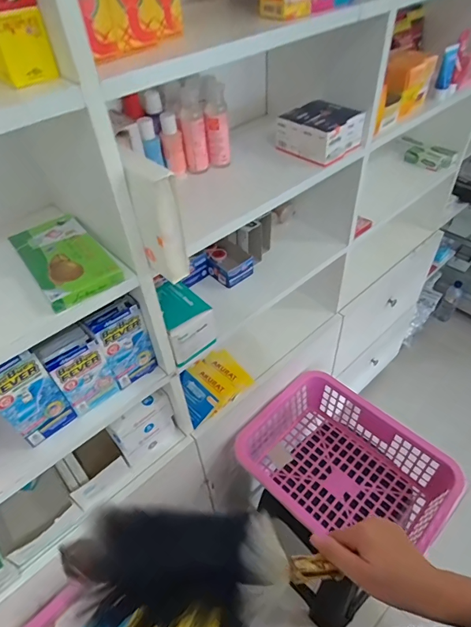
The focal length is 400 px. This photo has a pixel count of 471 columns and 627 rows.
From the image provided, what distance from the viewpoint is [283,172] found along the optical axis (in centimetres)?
75.1

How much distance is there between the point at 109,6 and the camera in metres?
0.39

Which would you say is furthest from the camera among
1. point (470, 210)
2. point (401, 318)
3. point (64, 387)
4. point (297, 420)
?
point (470, 210)

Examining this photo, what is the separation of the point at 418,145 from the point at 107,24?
103.1 centimetres

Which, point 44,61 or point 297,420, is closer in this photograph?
point 44,61

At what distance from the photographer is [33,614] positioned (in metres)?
0.75

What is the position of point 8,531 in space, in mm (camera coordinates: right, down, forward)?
(-401, 384, 706)

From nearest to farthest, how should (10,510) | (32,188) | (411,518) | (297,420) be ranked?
1. (32,188)
2. (10,510)
3. (411,518)
4. (297,420)

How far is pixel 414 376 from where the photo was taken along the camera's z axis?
178.0cm

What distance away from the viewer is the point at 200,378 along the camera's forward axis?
88.4cm

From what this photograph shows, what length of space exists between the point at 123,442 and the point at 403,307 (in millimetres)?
1228

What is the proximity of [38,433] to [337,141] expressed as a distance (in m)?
0.66

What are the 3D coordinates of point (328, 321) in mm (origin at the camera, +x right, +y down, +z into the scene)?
(248, 21, 1066)

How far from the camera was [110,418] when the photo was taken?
25.83 inches

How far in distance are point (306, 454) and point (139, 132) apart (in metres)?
0.82

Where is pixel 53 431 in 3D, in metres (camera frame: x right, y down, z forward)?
(-0.269, 0.176, 0.594)

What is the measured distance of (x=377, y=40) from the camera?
0.63 m

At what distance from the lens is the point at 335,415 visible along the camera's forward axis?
1.05 meters

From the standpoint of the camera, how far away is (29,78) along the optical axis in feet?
1.18

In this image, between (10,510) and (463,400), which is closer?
(10,510)

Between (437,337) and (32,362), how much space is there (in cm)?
165.7

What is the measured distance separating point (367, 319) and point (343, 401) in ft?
2.14

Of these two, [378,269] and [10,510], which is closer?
[10,510]
